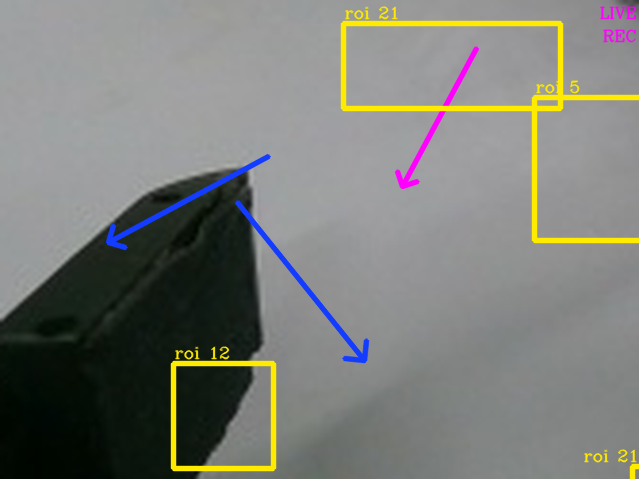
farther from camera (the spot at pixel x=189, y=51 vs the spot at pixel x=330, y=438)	the spot at pixel x=189, y=51
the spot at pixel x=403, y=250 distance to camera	0.13 meters
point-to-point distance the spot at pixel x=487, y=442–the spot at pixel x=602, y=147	0.06 meters
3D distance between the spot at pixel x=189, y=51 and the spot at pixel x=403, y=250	0.06 meters
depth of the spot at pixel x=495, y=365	0.12 meters
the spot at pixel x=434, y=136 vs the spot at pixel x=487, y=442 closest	the spot at pixel x=487, y=442
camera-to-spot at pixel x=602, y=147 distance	0.14 meters
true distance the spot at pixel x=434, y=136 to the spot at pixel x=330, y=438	0.06 meters
